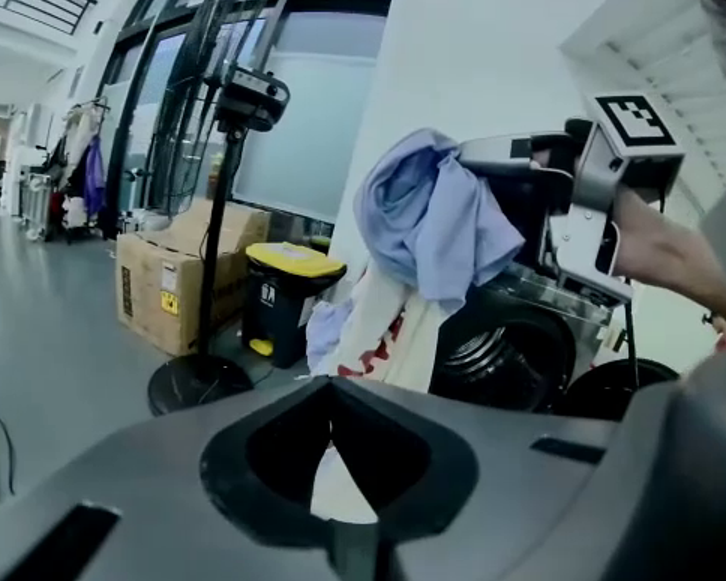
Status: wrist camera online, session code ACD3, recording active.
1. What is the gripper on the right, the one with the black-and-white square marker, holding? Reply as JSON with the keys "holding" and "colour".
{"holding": "cloth", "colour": "light blue"}
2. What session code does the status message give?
The session code is ACD3.
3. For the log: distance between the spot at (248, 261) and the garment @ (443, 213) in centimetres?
99.5
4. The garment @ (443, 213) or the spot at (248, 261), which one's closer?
garment @ (443, 213)
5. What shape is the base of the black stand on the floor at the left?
The base of the stand is round, like a flat disc.
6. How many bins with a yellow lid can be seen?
There is one bin with a yellow lid.
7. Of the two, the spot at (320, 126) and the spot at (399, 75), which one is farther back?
spot at (320, 126)
